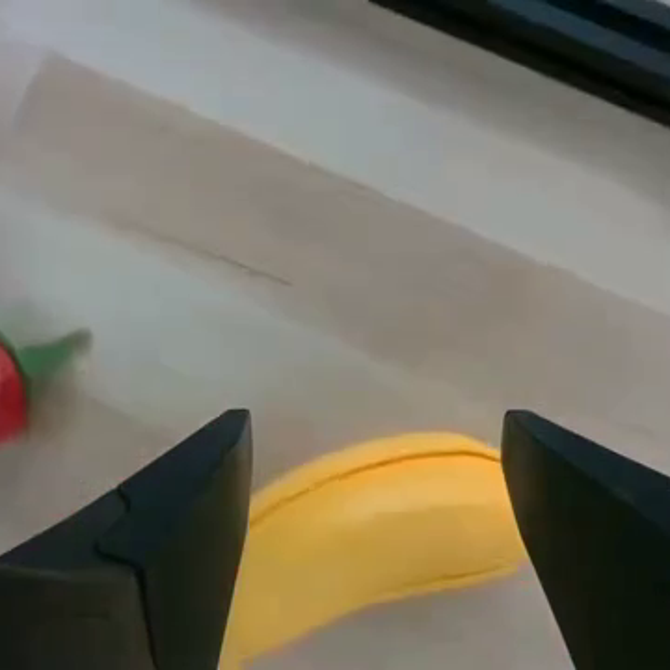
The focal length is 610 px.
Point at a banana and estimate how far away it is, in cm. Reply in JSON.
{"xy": [382, 527], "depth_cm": 14.4}
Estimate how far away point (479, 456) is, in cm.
15.3
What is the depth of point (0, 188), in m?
0.181
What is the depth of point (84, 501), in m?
0.171
